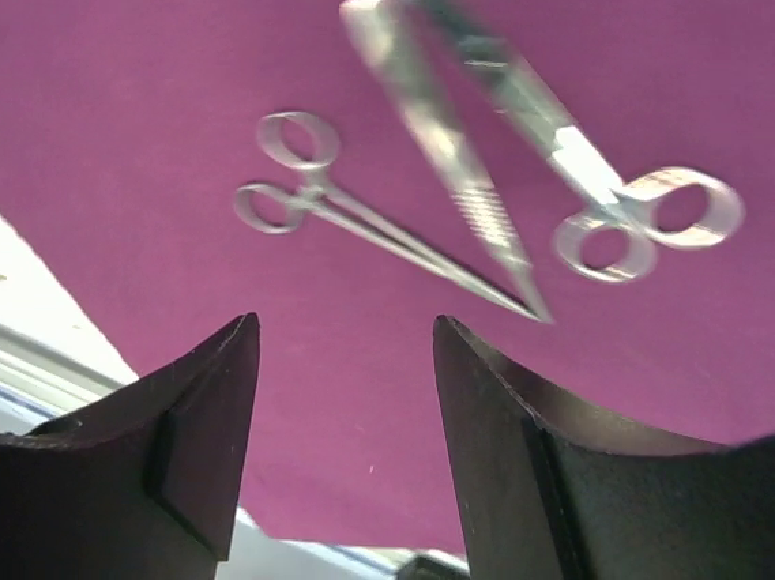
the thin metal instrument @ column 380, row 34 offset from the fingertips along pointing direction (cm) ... 7.4
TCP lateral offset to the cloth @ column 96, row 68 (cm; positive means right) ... -9.4
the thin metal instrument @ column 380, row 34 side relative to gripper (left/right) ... right
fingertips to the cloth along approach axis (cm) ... 10.1
